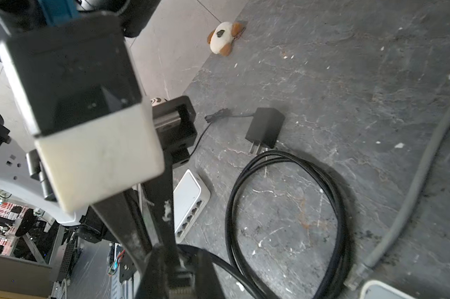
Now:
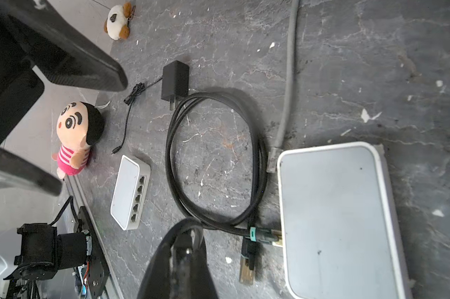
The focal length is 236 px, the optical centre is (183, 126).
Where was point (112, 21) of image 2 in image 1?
[218, 36]
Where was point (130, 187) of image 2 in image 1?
[186, 205]
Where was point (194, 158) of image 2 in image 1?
[260, 214]
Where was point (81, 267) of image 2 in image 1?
[119, 245]
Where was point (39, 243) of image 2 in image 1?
[97, 214]
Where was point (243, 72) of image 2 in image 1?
[350, 156]
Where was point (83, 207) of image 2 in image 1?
[136, 192]
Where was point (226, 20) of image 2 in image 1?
[346, 89]
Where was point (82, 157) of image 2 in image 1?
hidden
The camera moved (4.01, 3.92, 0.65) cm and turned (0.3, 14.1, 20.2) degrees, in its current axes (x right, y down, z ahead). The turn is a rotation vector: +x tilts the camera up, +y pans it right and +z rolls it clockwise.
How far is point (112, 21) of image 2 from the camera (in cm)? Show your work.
In image 1: (218, 36)
Lens distortion: small, but non-square pixels can throw off triangulation
Depth by eye ≈ 54.8 cm
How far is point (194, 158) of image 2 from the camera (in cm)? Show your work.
In image 1: (260, 214)
Lens distortion: small, but non-square pixels can throw off triangulation
Depth by eye ≈ 31.4 cm
